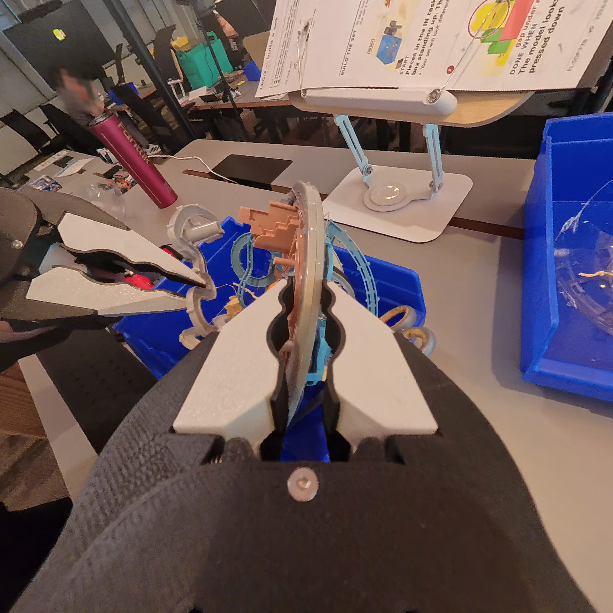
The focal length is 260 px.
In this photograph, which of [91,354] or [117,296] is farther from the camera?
[91,354]

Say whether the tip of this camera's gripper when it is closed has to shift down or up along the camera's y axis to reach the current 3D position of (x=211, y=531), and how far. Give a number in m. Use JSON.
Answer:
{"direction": "down", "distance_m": 0.053}

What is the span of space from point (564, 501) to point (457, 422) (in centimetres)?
24.4

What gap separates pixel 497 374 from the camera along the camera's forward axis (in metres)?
0.260

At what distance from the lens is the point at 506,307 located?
0.294m

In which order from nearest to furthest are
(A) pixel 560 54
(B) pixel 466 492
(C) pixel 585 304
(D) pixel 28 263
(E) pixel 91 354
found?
(B) pixel 466 492, (D) pixel 28 263, (A) pixel 560 54, (C) pixel 585 304, (E) pixel 91 354

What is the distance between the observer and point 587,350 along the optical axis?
246mm

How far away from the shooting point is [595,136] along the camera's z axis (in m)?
0.292

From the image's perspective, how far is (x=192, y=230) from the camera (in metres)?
0.208

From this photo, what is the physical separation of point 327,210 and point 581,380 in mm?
406

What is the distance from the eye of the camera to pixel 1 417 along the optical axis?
72.1 cm

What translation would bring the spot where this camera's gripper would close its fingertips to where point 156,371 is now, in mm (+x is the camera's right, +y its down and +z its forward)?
(-144, 77, 94)

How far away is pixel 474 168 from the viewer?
1.428ft

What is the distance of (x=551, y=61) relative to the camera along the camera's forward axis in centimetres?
20.4

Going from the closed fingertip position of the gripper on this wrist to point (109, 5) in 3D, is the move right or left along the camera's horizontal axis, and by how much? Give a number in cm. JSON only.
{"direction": "left", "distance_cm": 62.9}

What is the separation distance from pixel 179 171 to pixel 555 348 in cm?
95.5

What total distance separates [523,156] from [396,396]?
1540 mm

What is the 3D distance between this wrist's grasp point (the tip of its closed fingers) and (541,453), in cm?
25.2

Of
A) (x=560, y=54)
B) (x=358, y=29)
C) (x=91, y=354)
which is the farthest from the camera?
(x=91, y=354)

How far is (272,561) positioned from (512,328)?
33.3cm

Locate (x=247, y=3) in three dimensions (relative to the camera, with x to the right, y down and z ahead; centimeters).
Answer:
(-34.6, -177.3, 150.2)

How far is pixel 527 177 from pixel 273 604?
21.55 inches

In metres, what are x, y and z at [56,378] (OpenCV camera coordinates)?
(-0.389, 0.113, 0.401)

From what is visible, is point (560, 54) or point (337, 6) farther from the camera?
point (337, 6)

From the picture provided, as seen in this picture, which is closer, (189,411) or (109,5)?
(189,411)

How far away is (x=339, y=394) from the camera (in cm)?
7.2

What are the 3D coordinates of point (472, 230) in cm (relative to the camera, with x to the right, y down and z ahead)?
(23.6, -10.9, 36.7)
